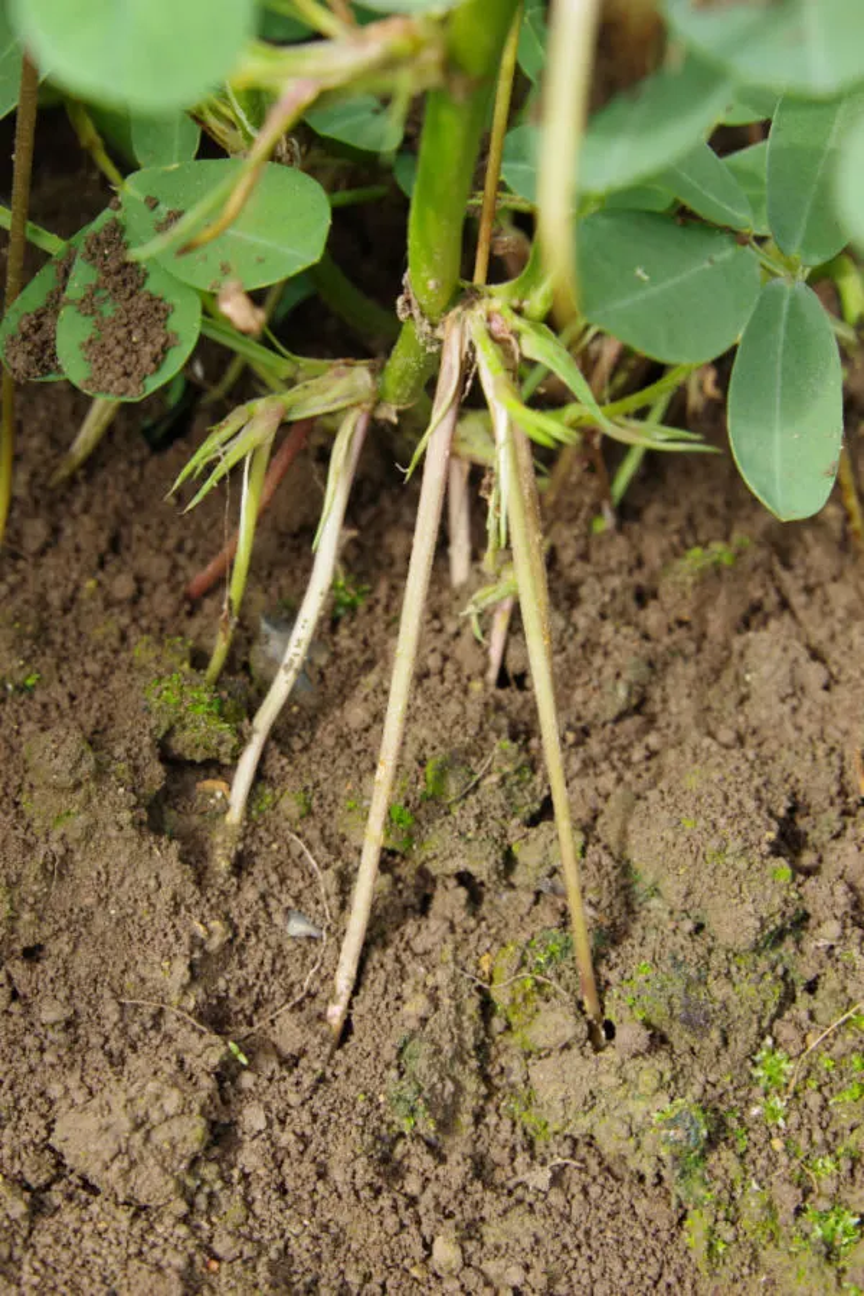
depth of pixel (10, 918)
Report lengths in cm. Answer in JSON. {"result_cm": 24.2}
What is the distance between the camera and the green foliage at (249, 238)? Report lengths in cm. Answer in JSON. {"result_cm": 22.8}
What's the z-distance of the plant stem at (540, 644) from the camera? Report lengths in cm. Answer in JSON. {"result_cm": 22.7}
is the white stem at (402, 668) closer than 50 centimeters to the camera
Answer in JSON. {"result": true}
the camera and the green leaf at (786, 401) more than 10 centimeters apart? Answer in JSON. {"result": true}
